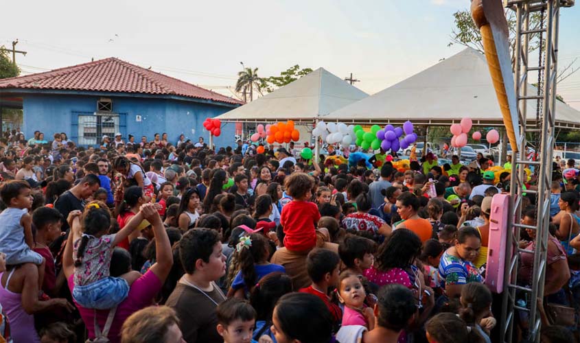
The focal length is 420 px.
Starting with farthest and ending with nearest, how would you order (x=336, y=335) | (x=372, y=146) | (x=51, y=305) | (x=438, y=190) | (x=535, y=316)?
(x=372, y=146) → (x=438, y=190) → (x=535, y=316) → (x=51, y=305) → (x=336, y=335)

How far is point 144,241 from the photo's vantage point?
3723 millimetres

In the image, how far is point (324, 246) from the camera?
12.1 feet

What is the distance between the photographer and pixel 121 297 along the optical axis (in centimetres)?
253

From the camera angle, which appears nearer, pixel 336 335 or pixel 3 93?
pixel 336 335

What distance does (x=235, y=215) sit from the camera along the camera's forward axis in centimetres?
443

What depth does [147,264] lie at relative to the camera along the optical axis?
3387 mm

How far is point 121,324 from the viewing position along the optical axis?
259 cm

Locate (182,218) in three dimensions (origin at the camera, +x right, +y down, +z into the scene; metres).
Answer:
(-1.18, 0.52, 4.68)

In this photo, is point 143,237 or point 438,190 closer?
point 143,237

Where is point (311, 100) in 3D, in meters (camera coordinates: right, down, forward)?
(0.75, -2.50, 14.97)

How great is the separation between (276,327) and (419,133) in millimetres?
28849

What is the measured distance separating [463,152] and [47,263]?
84.6 feet

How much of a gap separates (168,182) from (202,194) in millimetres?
587

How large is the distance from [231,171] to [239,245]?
481 centimetres

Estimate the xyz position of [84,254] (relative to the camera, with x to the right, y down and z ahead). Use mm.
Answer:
(-1226, 498, 2537)

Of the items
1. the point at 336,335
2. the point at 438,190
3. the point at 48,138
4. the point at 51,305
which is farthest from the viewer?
the point at 48,138

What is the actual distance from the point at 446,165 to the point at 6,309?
30.6 ft

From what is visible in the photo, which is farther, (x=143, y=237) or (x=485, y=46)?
(x=143, y=237)

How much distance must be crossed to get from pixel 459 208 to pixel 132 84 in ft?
54.5

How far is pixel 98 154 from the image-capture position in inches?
397

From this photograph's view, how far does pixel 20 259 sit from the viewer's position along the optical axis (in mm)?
2945

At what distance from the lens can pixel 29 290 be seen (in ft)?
9.52
